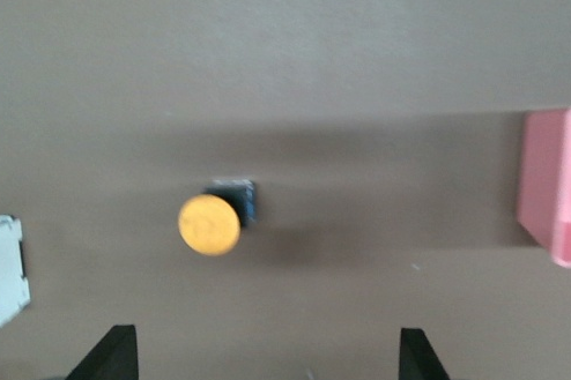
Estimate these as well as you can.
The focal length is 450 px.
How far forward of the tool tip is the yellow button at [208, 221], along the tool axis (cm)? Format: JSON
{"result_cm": 12.8}
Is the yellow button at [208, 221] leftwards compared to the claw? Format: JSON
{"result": true}
